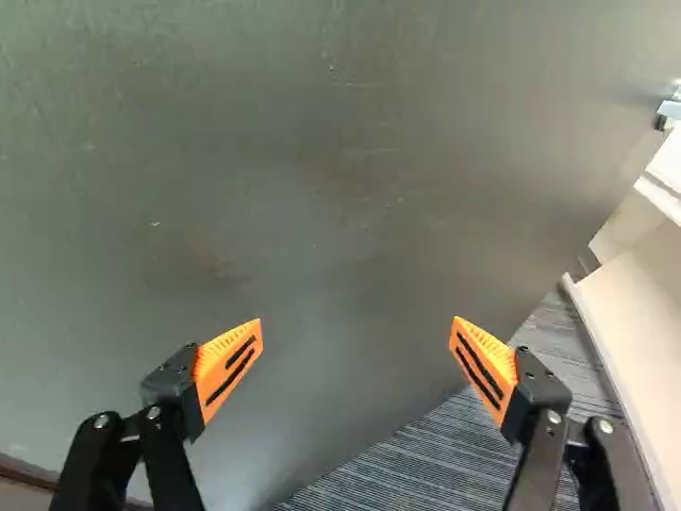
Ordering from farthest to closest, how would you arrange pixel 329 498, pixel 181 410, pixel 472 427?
pixel 472 427 → pixel 329 498 → pixel 181 410

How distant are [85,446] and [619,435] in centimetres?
19.9

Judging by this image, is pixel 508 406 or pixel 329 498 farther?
pixel 329 498

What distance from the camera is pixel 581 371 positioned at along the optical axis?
109.4 cm

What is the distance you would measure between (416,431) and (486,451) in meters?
0.24

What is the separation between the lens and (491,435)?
90.3cm

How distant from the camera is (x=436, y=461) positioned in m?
0.84

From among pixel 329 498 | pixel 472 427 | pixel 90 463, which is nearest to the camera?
pixel 90 463

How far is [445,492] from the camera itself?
78.4 centimetres

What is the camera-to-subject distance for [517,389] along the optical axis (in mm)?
110

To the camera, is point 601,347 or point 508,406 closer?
point 508,406

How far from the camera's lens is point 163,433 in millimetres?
96

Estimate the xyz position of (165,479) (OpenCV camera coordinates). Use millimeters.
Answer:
(-61, 70, 80)

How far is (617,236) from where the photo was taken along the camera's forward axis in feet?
4.62

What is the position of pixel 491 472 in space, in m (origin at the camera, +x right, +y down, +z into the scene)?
(0.471, 0.686, 0.824)

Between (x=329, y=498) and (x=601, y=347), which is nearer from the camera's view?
(x=329, y=498)

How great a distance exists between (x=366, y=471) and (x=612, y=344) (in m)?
1.18

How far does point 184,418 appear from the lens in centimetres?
11.1

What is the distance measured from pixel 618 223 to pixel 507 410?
198.9 cm

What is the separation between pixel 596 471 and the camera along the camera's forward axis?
0.298ft

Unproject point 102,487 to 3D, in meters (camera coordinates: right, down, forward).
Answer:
(-0.085, 0.076, 0.082)

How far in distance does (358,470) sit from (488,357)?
3.044 feet

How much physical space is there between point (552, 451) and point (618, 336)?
1492 mm
